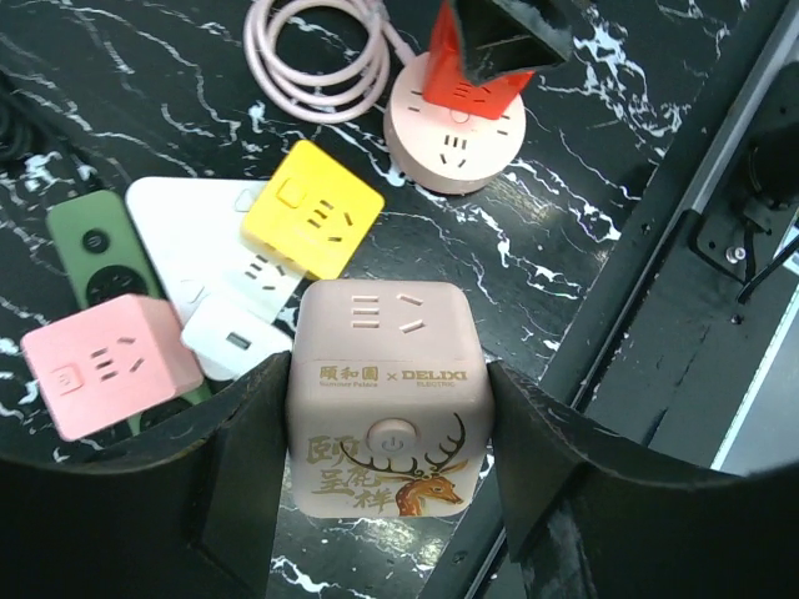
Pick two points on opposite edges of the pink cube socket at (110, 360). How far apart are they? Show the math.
Real size ~ 5.8 cm
Opposite edges: (89, 310), (134, 413)
Size in pixels = sqrt((134 - 89)**2 + (413 - 310)**2) = 112 px
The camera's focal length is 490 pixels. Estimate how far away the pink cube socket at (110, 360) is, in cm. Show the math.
Distance = focal length * real size / size in pixels = 490 * 5.8 / 112 = 25.4 cm
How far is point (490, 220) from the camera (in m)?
0.38
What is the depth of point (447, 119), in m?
0.34
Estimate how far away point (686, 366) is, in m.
0.40
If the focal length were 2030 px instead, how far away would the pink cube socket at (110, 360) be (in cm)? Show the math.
Distance = focal length * real size / size in pixels = 2030 * 5.8 / 112 = 105.1 cm
